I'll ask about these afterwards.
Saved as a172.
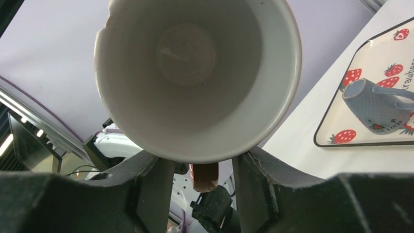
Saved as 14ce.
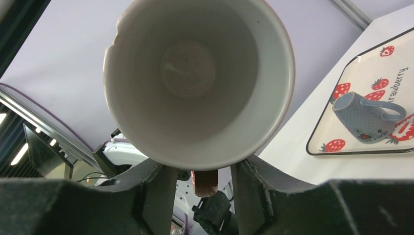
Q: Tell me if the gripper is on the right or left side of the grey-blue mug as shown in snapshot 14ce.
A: left
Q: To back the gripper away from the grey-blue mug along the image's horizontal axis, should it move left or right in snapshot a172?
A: left
